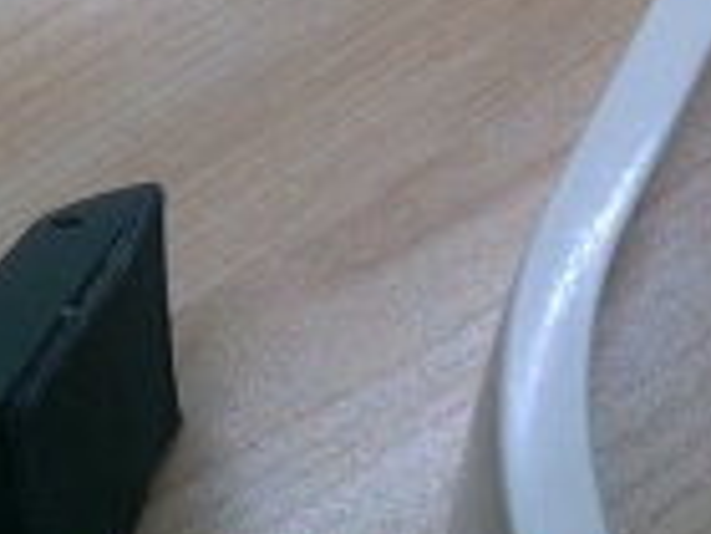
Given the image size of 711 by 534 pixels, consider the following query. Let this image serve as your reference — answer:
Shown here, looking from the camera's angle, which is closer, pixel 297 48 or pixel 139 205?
pixel 139 205

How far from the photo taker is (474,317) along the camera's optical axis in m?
0.11

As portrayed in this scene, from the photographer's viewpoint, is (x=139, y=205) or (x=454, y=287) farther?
(x=454, y=287)

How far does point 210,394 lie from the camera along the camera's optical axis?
0.358ft

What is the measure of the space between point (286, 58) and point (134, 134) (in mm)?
19

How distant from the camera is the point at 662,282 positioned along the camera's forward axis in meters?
0.11

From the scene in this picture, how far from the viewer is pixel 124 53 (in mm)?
128

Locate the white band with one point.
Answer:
(652, 104)

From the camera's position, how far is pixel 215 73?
126mm

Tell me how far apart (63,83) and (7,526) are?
71mm

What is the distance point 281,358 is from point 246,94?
0.03m

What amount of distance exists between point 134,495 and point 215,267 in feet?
0.11

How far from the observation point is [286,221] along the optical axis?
0.385ft

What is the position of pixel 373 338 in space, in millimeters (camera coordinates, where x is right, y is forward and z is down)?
(2, 111, 7)

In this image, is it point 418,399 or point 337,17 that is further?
point 337,17

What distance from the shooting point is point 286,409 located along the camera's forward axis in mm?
108

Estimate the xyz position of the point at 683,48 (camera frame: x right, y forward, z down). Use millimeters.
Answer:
(27, 89, -18)

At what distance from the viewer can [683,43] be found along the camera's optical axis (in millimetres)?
90
